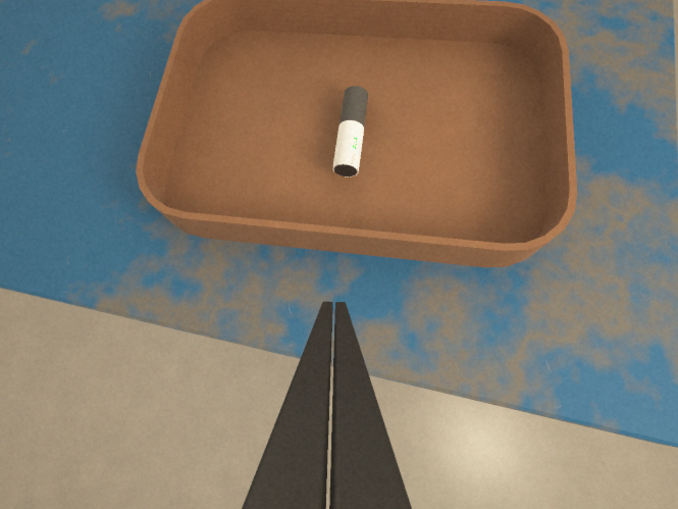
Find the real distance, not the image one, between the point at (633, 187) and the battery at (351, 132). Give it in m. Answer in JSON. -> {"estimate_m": 0.199}
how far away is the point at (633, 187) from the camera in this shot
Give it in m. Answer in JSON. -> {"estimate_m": 0.282}
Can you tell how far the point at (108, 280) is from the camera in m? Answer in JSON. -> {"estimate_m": 0.278}
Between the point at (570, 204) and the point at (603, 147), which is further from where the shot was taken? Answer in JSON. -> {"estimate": "point at (603, 147)"}
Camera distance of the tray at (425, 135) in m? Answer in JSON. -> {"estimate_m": 0.299}
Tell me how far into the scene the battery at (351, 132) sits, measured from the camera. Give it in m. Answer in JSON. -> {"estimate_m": 0.281}
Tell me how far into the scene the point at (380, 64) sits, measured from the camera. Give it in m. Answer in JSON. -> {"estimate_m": 0.320}
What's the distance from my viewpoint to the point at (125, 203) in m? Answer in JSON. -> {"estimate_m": 0.296}
